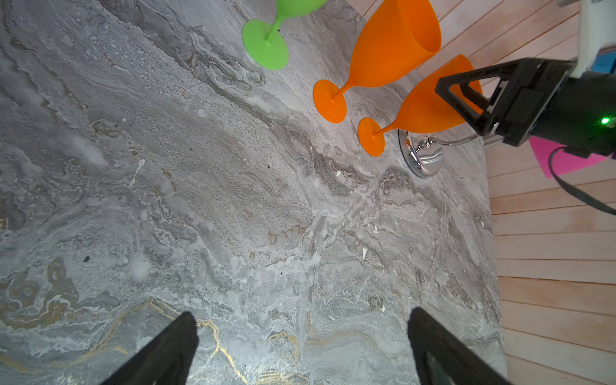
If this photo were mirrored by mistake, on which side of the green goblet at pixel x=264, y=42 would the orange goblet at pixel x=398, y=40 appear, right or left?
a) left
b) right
a

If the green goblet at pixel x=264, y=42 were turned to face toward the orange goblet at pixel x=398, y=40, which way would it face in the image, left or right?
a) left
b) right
b

